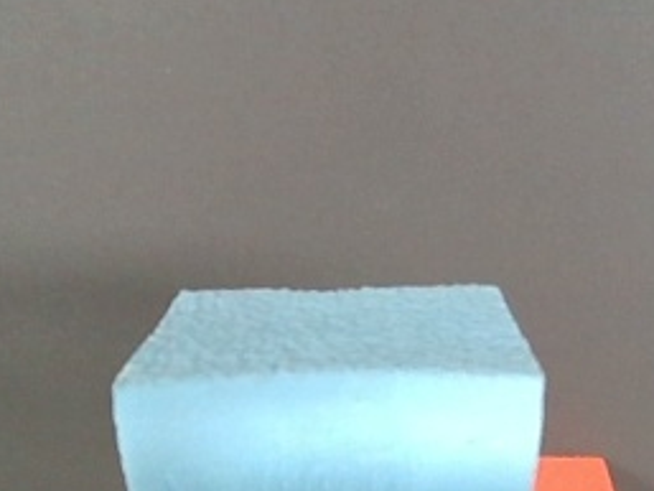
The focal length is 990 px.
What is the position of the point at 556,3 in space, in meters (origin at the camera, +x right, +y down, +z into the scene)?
(0.112, -0.118, 0.473)

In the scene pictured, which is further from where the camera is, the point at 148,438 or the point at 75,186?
the point at 75,186

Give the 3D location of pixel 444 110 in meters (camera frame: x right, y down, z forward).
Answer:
(0.059, -0.068, 0.493)

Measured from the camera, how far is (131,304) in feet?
1.77

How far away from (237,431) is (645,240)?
40.2 cm

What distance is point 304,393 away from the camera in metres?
0.14

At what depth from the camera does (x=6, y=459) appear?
57.5 cm

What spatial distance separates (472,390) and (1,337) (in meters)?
0.47

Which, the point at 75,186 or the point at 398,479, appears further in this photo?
the point at 75,186

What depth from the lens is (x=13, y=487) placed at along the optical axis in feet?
1.90

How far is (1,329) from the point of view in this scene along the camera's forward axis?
555 millimetres

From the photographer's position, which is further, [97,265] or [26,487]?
[26,487]

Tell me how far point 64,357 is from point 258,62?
198 mm

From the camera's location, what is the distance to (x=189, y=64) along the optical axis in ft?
1.65

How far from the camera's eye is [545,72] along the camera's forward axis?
1.580ft

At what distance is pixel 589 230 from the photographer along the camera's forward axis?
1.636 feet

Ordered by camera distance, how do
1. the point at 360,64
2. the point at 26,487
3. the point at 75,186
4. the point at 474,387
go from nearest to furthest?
the point at 474,387 → the point at 360,64 → the point at 75,186 → the point at 26,487

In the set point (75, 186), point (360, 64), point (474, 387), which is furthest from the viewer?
point (75, 186)

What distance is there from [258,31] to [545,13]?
14.2 cm

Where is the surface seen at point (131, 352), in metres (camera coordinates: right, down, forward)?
(-0.107, 0.059, 0.548)

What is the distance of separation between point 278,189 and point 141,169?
73 mm

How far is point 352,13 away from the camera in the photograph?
1.595ft
